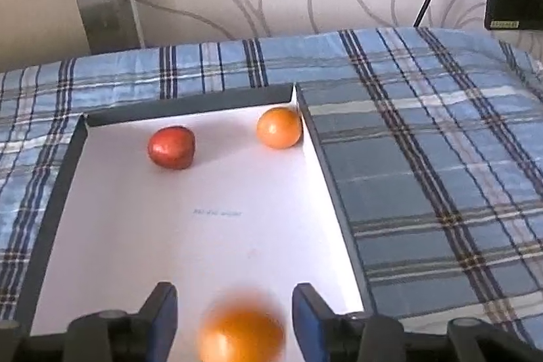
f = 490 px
Prompt: Counting pixel columns from the left edge, does the red fruit at (171, 146) come before the middle column?
Response: yes

Prompt: Dragging the red fruit at (171, 146) to the left in the image: away from the centre or toward the centre?
Response: away from the centre

